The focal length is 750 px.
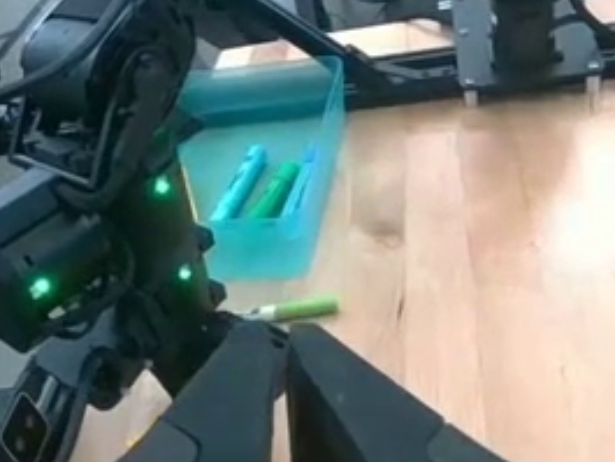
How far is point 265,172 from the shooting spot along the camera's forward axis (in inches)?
28.79

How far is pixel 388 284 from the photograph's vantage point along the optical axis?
0.586m

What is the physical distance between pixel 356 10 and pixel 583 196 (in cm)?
222.5

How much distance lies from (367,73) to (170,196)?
41.9 centimetres

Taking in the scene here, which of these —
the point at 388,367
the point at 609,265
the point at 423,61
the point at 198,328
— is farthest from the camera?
the point at 423,61

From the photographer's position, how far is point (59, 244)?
0.362 m

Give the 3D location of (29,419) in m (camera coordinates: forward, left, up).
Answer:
(0.493, 0.189, -0.128)

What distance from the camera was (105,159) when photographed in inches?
14.03

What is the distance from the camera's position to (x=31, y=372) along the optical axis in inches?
20.52

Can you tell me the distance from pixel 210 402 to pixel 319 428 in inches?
0.60

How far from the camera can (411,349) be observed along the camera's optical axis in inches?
20.92

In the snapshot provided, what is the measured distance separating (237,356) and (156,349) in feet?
1.159

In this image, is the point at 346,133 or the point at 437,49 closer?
the point at 346,133

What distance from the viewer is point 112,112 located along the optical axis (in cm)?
35.5

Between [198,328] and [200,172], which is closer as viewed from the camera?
[198,328]

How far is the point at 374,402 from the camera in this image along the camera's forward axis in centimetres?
8.0

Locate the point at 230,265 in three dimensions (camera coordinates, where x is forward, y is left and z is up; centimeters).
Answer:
(60.9, 6.3, -2.8)

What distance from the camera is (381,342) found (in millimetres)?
543

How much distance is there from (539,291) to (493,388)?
0.310ft

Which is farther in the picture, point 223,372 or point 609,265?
point 609,265

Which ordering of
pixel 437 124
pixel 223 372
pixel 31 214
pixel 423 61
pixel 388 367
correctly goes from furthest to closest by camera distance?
1. pixel 423 61
2. pixel 437 124
3. pixel 388 367
4. pixel 31 214
5. pixel 223 372

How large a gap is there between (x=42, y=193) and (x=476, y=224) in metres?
0.368

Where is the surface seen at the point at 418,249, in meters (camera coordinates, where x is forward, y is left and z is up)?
(0.611, -0.085, -0.015)
